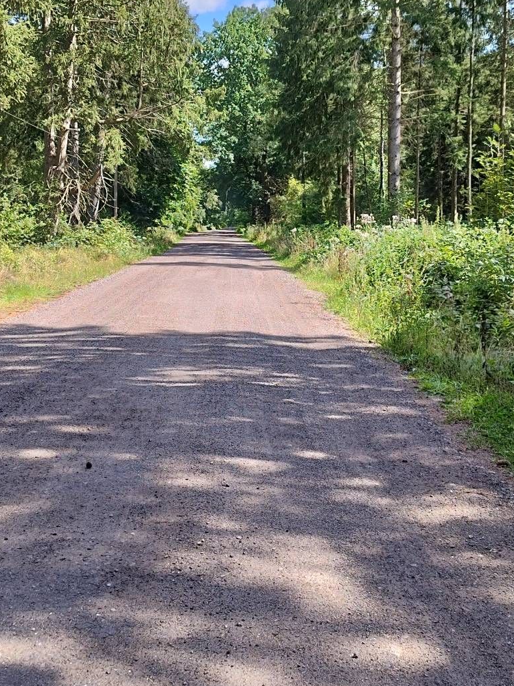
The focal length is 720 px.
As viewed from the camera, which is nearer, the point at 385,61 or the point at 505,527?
the point at 505,527

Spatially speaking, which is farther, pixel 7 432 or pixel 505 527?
pixel 7 432

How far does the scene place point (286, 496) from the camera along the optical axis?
452 cm

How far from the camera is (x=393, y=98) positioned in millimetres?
20542

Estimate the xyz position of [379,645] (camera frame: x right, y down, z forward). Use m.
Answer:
(0.49, 1.20, 3.05)

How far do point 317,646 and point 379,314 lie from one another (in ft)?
28.6

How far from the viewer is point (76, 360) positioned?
8017 millimetres

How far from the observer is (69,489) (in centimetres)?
441

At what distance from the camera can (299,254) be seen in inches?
982

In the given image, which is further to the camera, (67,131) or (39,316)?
(67,131)

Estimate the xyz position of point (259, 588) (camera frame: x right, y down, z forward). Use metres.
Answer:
(0.00, 1.11, 3.42)

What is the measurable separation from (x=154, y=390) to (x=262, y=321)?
4820 millimetres

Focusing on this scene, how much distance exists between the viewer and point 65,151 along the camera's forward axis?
74.0 ft

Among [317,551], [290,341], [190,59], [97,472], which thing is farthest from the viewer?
[190,59]

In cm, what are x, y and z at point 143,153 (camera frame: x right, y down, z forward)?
(-539, -895, 3318)

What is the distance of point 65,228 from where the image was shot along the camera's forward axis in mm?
22181

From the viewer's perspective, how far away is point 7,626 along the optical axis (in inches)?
118

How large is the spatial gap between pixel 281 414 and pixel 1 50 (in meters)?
10.9

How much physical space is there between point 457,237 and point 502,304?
11.8 ft

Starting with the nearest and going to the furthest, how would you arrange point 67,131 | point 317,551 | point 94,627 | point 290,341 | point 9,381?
1. point 94,627
2. point 317,551
3. point 9,381
4. point 290,341
5. point 67,131

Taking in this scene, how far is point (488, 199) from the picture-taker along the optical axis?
84.8 feet

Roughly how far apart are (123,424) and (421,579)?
2829mm

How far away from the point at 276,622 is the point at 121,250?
23.0 metres
